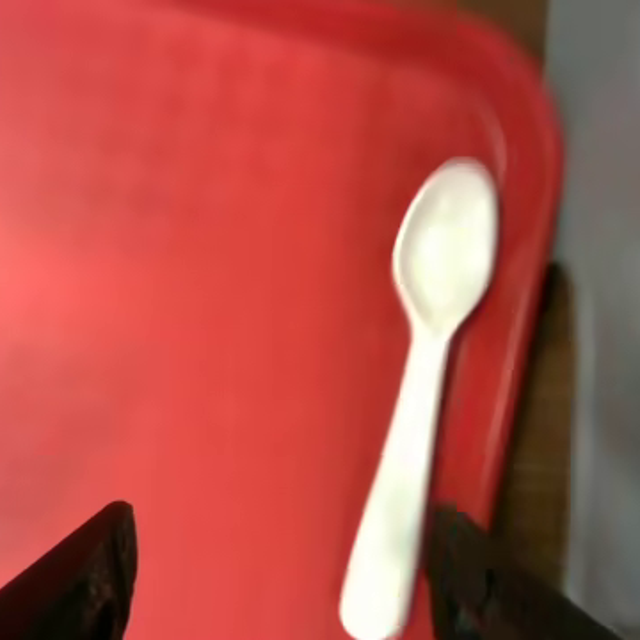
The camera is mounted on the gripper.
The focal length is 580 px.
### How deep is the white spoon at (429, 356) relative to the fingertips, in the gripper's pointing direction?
96 mm

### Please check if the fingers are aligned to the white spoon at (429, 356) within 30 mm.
no

